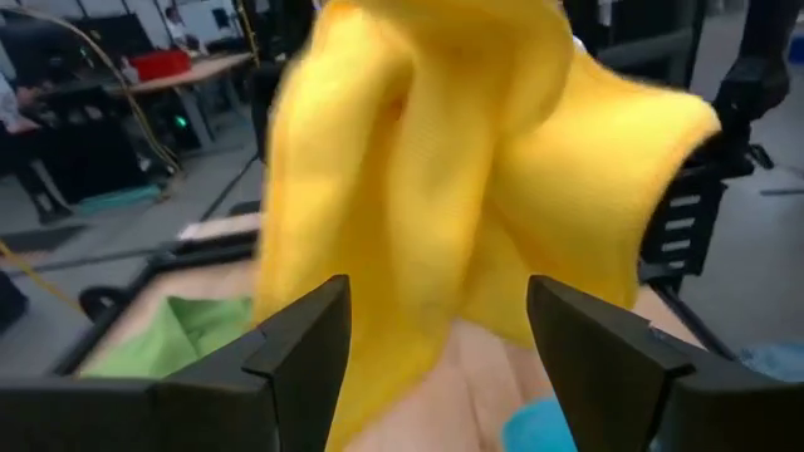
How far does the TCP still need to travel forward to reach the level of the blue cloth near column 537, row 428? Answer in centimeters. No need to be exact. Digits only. 14
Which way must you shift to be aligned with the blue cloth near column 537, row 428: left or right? right
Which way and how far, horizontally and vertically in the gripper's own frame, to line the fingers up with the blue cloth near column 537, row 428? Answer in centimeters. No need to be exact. 9 right and 19 down
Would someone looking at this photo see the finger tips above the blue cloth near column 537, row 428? yes
